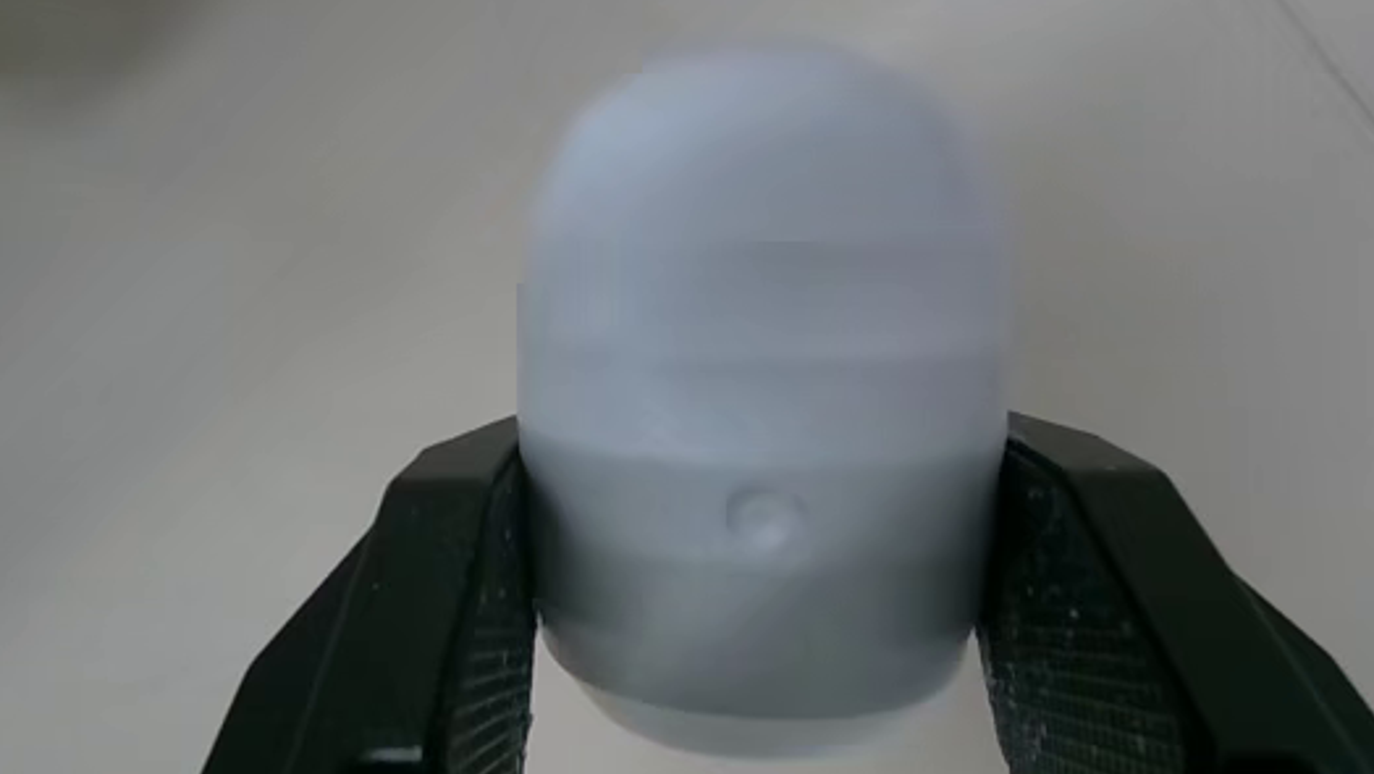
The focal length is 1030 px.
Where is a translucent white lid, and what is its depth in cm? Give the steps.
Pixel: (759, 394)
Endpoints: (763, 48), (763, 722)
Apparent size = 722 - 48 = 674 px
Physical size ~ 5.3 cm
Depth = focal length * physical size / apparent size = 1030 * 5.3 / 674 = 8.1 cm
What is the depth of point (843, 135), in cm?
7.7
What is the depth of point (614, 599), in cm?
8.1
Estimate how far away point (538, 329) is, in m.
0.081
